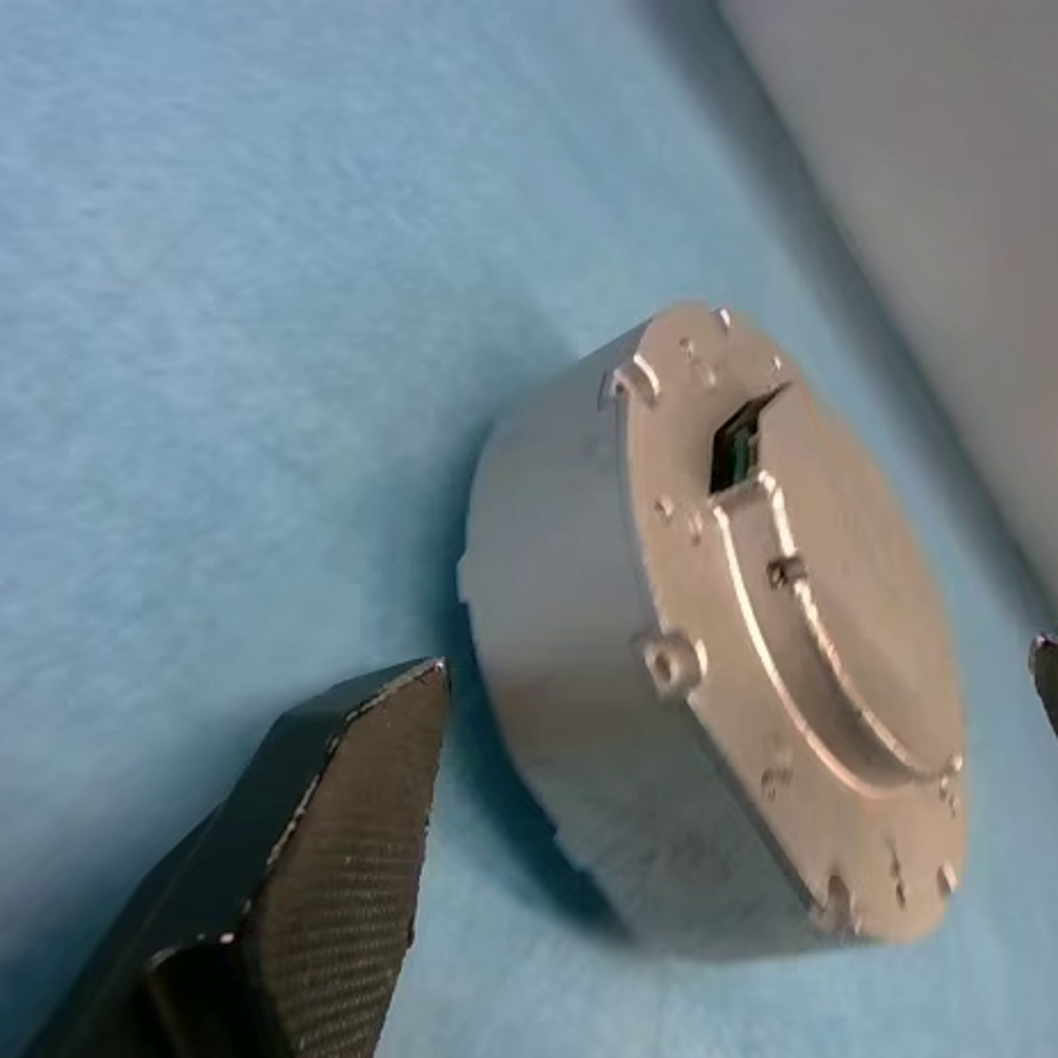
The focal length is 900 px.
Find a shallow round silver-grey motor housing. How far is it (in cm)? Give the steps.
Location: (714, 655)
Edges: (575, 371), (858, 938)
Span in the image = sqrt((858 - 575)^2 + (938 - 371)^2) = 634 px
Real span ≈ 7.8 cm
Depth = focal length * real span / span in the image = 900 * 7.8 / 634 = 11.1 cm
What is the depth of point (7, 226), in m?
0.093
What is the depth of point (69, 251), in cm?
9.8
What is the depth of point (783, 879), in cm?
10.1
